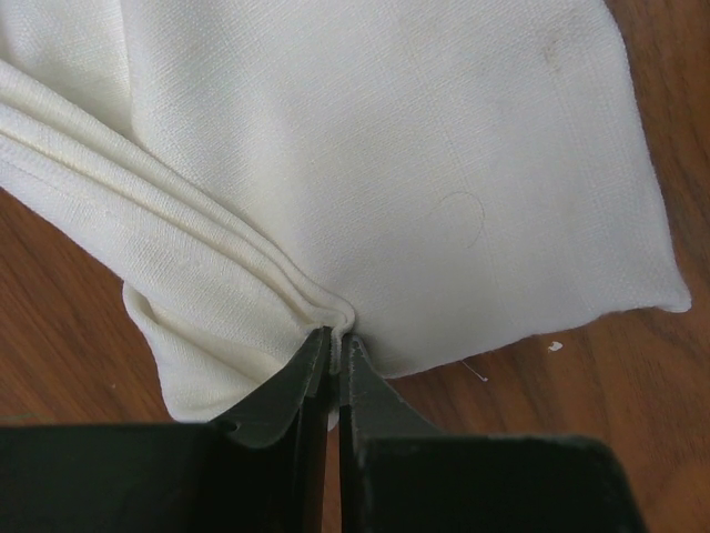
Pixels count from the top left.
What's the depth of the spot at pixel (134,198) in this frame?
13.6 centimeters
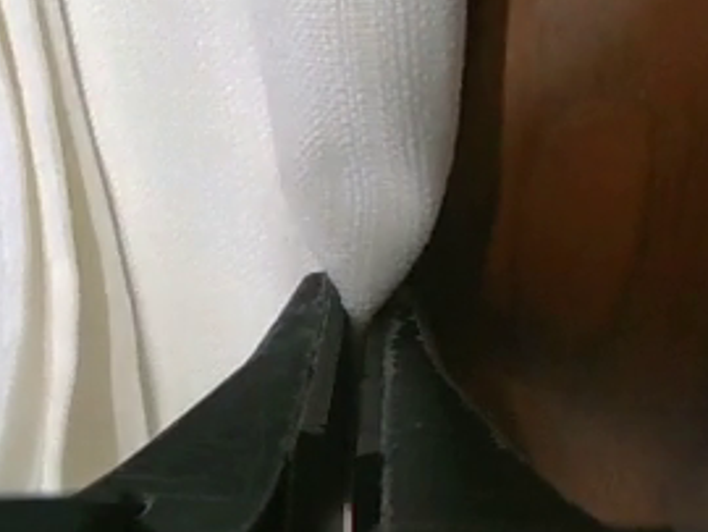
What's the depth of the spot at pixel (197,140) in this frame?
15.6 centimeters
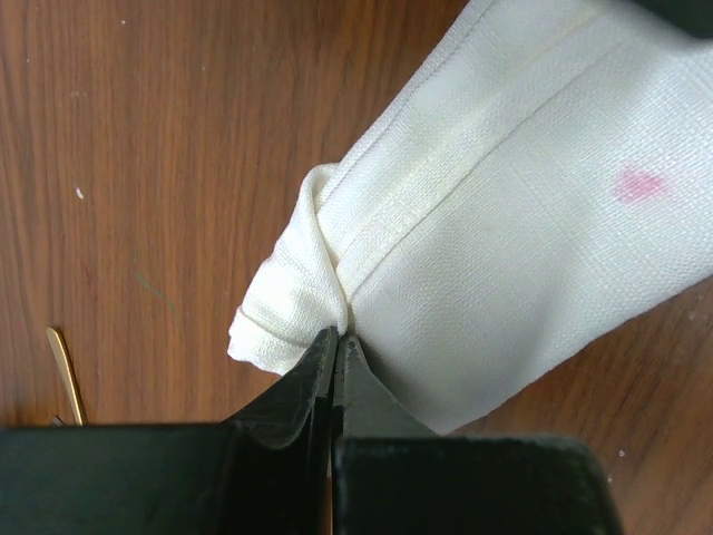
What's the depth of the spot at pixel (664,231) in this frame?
9.6 centimeters
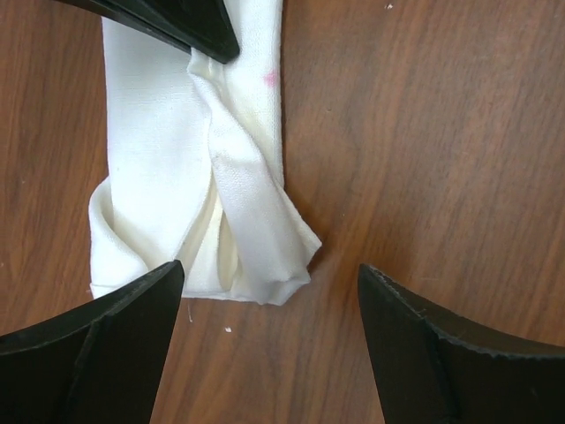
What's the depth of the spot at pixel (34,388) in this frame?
6.0 centimeters
